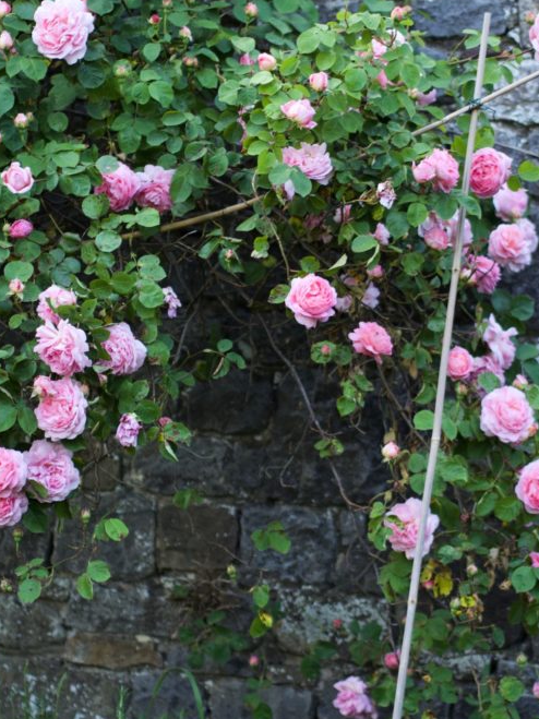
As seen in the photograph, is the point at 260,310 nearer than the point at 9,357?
No

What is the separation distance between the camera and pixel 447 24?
295 cm

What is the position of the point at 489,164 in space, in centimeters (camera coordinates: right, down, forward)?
(46, -41, 255)

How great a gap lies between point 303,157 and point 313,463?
0.89 metres

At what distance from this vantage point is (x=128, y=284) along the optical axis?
236 cm

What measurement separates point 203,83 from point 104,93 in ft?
0.72

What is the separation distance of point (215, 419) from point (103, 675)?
75 centimetres

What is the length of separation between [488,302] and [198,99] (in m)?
0.83

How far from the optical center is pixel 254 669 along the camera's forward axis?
3081 mm

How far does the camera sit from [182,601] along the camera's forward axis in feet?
10.2

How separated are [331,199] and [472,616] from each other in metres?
0.95

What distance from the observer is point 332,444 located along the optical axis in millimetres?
2729

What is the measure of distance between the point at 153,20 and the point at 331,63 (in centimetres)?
43

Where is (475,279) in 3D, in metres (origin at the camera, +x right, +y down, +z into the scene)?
(0.46, -0.18, 2.74)

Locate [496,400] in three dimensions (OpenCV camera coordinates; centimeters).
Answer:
(48, 9, 253)

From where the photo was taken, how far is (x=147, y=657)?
3136 millimetres

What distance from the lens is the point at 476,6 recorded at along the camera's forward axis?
9.61 feet

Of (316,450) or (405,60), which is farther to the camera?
(316,450)

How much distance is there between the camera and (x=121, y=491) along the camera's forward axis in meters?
3.14

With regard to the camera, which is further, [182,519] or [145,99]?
[182,519]

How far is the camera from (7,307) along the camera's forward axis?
241 centimetres
